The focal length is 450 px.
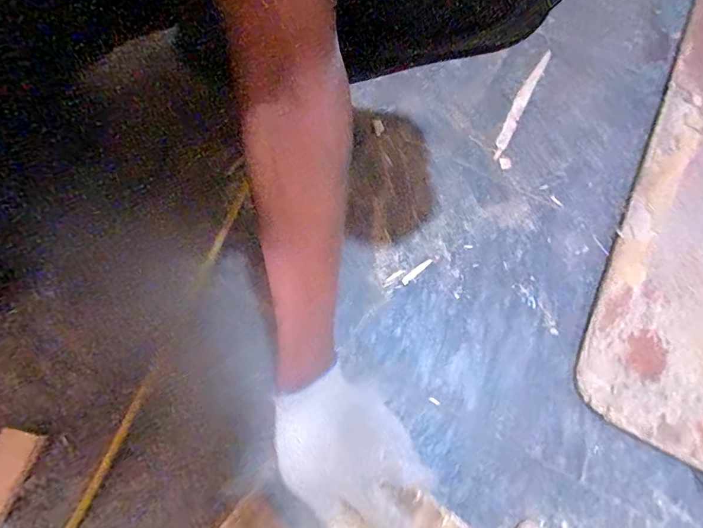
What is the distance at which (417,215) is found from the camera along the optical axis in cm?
59.5

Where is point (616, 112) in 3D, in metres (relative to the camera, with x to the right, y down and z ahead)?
(0.415, -0.236, 0.658)

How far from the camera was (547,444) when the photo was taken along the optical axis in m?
0.490

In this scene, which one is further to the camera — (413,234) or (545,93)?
(545,93)

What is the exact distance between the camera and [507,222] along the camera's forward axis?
589 mm

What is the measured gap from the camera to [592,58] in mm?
710

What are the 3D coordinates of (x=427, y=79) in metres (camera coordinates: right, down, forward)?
(0.119, -0.287, 0.681)

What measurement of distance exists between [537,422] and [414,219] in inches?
11.10

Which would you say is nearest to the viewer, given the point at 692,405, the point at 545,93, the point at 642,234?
the point at 692,405

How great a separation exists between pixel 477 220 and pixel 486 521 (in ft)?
1.130

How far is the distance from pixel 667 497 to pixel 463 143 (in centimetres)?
48.9

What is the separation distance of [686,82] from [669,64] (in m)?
0.048

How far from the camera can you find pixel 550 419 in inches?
19.62

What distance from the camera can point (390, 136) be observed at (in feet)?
2.101

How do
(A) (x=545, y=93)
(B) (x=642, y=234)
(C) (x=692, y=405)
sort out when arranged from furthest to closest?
(A) (x=545, y=93)
(B) (x=642, y=234)
(C) (x=692, y=405)

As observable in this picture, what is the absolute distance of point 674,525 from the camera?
462mm

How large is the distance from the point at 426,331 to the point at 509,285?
0.121m

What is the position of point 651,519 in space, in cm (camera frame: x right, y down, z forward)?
(31.5, 26.7, 46.4)

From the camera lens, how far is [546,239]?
0.577 meters

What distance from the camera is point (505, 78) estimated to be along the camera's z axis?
68.2cm

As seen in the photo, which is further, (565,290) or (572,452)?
(565,290)

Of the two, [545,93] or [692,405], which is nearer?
[692,405]

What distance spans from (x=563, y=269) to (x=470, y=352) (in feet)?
0.541
